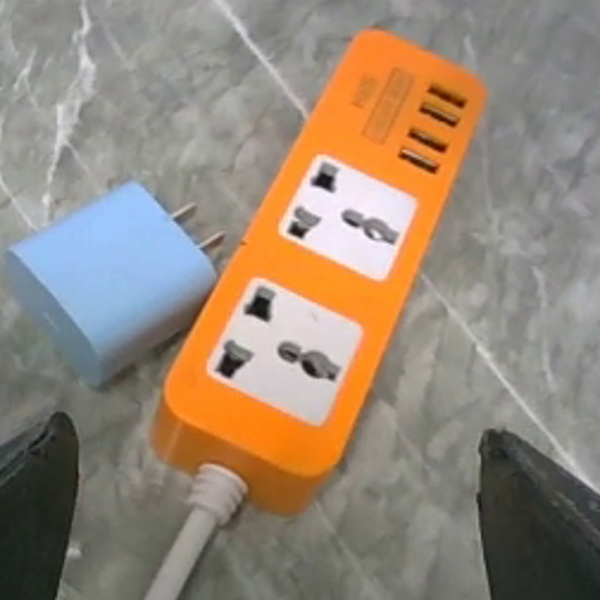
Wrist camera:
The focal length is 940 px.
After a horizontal flip of the picture, would the orange power strip at (272, 377) sit further to the left or right than the plug at (113, 282)? left
To put a marker next to the plug at (113, 282) on the side nearest the orange power strip at (272, 377), should it go on the left or right of the plug at (113, 282) in the photo? right
